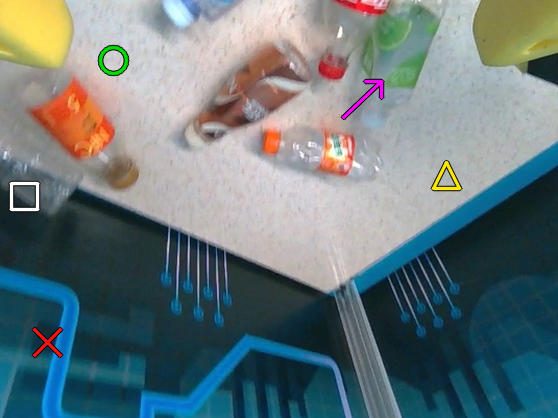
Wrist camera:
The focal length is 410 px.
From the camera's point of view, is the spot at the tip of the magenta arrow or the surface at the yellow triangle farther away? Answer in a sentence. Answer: The more distant is the surface at the yellow triangle.
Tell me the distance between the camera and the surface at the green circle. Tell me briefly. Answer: 429 millimetres from the camera.
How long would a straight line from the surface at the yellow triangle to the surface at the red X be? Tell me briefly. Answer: I get 583 millimetres.
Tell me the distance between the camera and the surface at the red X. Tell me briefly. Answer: Its depth is about 423 millimetres.
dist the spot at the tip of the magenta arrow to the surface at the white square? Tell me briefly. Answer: Approximately 415 millimetres.
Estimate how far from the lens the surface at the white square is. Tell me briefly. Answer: 455 millimetres, roughly.
